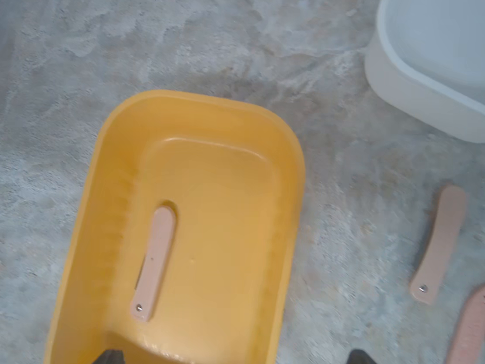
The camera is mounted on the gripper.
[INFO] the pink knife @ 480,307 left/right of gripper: right
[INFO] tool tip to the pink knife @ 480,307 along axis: 4.8 inches
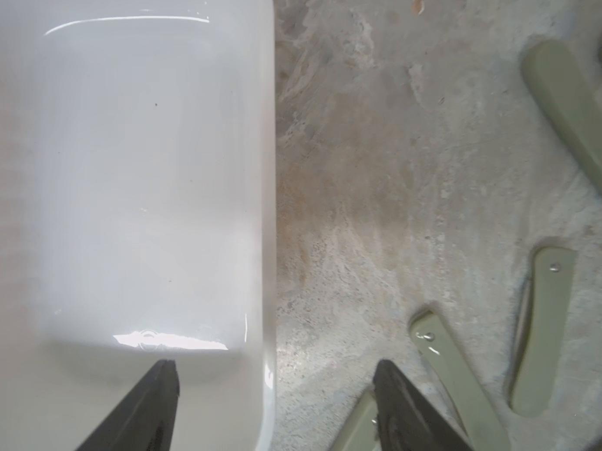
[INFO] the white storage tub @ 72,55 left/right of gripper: left
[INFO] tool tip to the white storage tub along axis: 5.3 inches
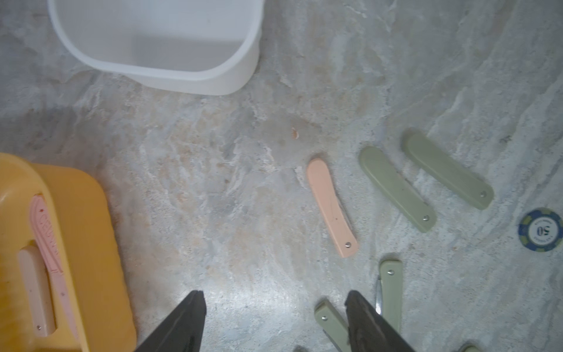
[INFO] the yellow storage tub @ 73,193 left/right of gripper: left
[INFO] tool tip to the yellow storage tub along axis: 3.9 inches
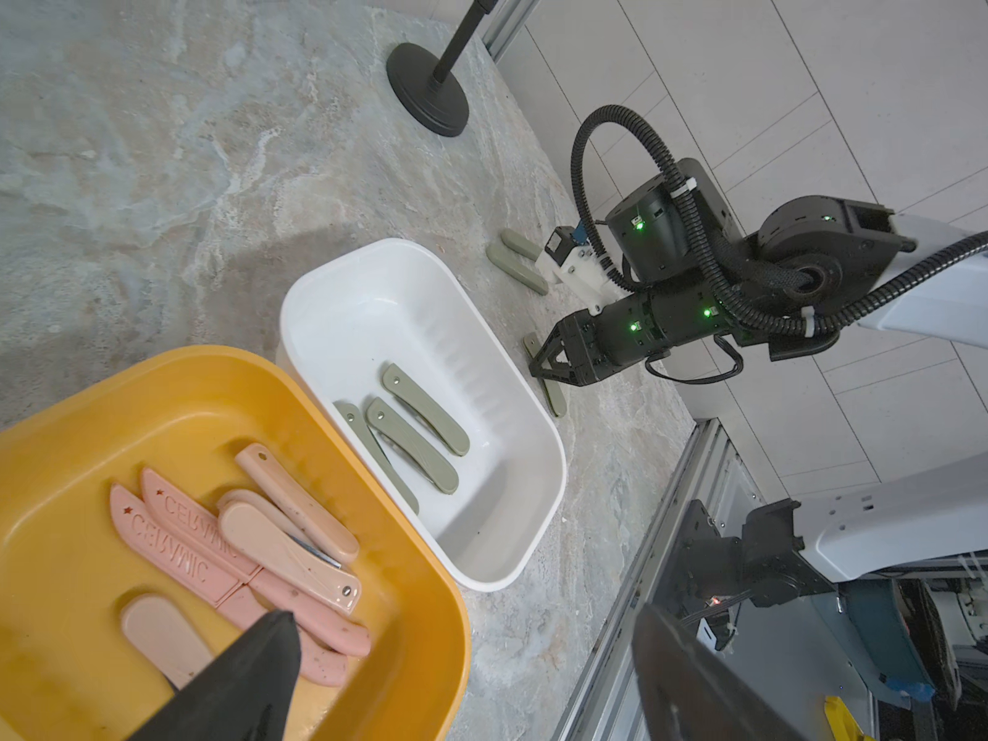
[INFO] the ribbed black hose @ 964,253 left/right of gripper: right
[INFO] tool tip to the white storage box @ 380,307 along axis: 11.5 inches
